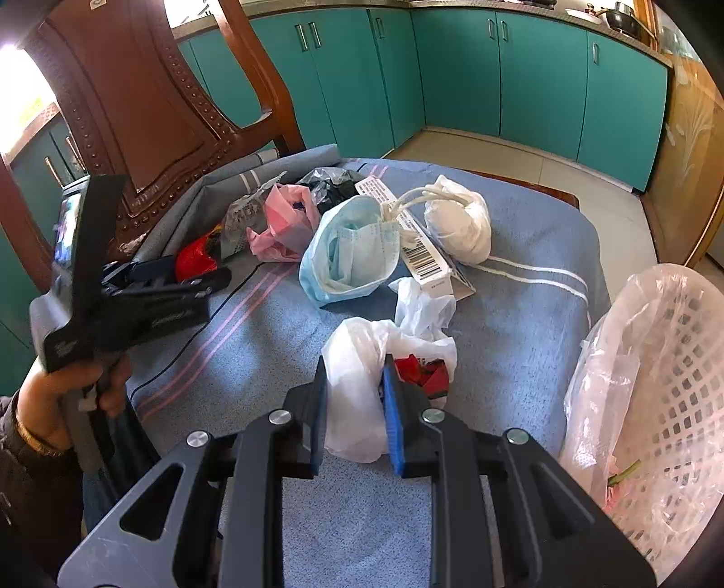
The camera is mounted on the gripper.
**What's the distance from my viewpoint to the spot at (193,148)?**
Roughly 0.257 m.

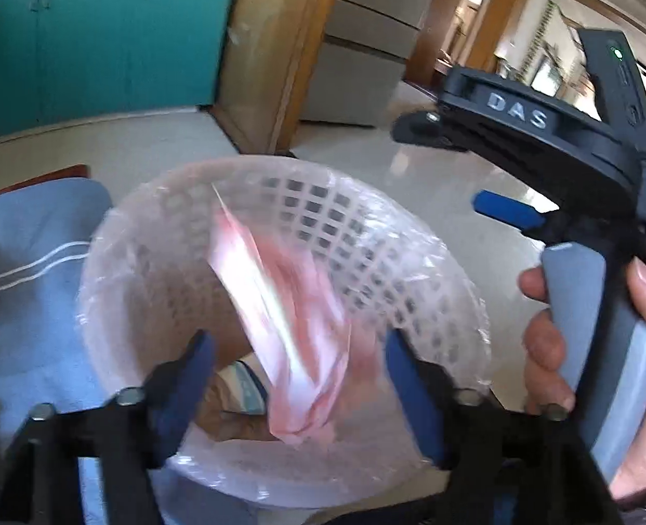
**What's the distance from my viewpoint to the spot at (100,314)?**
Roughly 0.130 m.

